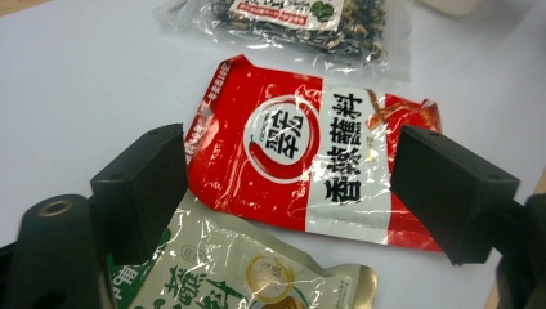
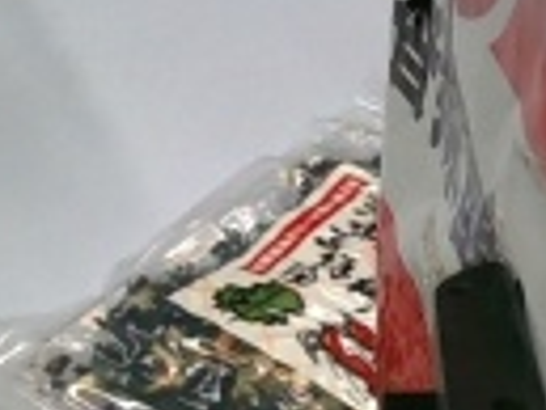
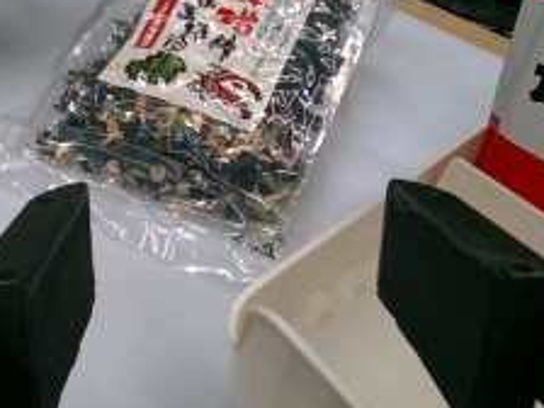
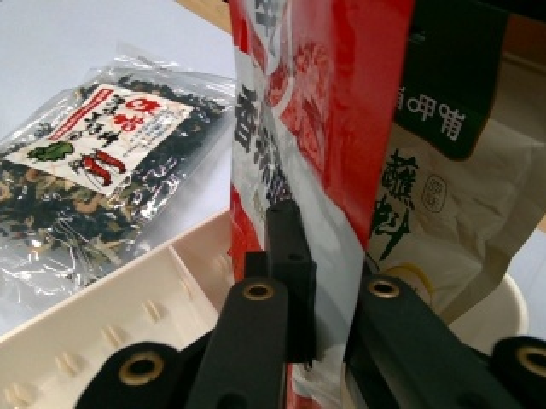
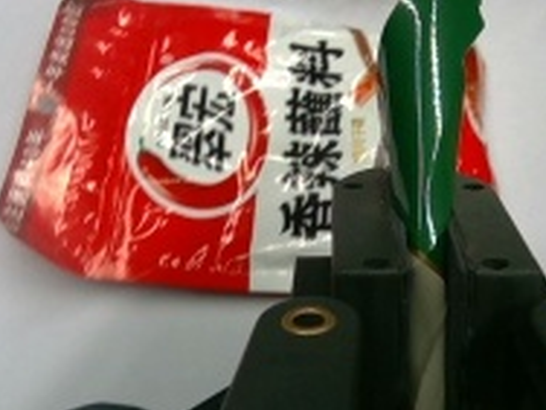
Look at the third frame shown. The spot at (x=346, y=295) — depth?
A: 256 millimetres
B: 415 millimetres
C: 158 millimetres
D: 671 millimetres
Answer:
A
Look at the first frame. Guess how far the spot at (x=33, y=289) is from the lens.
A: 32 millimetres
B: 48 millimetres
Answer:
B
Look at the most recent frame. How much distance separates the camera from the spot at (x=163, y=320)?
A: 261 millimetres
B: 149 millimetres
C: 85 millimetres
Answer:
A
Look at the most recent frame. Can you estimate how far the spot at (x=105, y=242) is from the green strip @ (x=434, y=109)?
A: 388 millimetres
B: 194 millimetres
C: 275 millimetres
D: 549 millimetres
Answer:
B
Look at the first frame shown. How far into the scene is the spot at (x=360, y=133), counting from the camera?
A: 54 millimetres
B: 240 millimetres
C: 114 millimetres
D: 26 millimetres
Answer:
B
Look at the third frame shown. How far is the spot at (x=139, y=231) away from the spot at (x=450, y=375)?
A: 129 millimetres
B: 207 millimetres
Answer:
B
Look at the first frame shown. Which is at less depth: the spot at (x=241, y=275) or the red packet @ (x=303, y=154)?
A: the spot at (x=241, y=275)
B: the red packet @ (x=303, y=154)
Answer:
A
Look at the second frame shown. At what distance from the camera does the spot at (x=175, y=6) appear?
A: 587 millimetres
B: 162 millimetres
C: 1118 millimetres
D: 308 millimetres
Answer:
A
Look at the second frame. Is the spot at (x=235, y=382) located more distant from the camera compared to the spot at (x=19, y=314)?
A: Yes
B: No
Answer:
B
